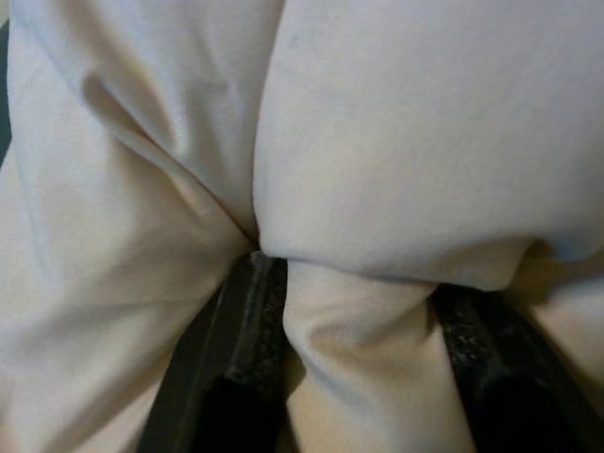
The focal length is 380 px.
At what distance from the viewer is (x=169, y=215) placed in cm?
7.1

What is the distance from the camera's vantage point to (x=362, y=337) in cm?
6.1

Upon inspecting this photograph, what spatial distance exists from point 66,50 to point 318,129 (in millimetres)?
44

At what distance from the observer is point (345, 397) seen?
0.060 m

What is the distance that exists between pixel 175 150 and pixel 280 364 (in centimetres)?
4.2

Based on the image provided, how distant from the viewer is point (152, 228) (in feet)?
0.227

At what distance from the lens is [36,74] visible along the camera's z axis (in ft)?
0.256

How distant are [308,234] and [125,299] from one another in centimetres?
3.6

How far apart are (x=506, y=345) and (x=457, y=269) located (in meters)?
0.015

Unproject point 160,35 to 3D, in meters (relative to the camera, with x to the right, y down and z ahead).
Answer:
(-0.023, -0.030, 0.062)

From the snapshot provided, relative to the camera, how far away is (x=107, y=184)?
0.226 ft

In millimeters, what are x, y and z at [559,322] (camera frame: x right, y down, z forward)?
(48, 19, 71)

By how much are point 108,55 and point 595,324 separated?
0.320 ft

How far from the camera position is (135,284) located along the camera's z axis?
2.75 inches

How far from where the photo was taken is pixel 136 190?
6.9 cm

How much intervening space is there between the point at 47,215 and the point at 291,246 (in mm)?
48

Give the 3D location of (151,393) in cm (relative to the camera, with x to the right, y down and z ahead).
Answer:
(-2.9, 3.3, 7.3)

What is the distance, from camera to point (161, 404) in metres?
0.060
